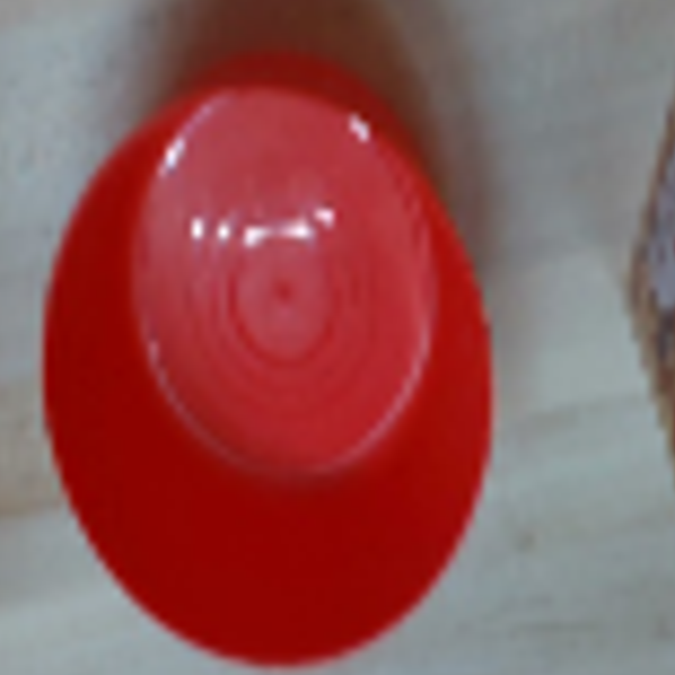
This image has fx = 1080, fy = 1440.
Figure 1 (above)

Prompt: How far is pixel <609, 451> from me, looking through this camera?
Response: 12.9 inches

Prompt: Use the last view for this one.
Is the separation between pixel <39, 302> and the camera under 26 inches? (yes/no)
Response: Yes

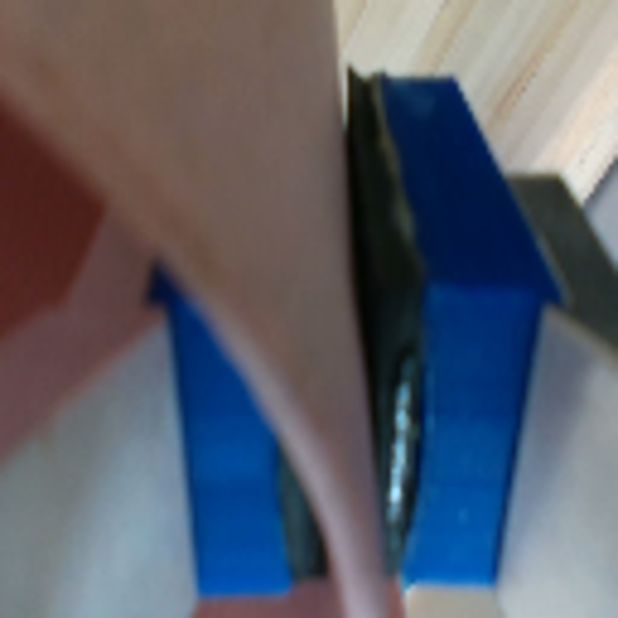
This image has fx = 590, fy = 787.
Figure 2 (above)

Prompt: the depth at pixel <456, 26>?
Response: 25.7 inches

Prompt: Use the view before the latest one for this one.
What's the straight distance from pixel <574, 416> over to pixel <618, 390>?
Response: 0.6 inches

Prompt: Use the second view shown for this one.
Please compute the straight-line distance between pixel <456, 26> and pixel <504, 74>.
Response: 2.9 inches

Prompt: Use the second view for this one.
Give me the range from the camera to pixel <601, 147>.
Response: 28.5 inches

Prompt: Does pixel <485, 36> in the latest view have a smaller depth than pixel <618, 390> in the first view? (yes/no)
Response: No

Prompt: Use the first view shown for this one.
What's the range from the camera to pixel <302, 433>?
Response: 12.6 inches

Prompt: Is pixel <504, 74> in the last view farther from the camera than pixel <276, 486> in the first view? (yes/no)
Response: Yes

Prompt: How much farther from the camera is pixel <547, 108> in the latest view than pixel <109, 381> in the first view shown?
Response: 15.9 inches

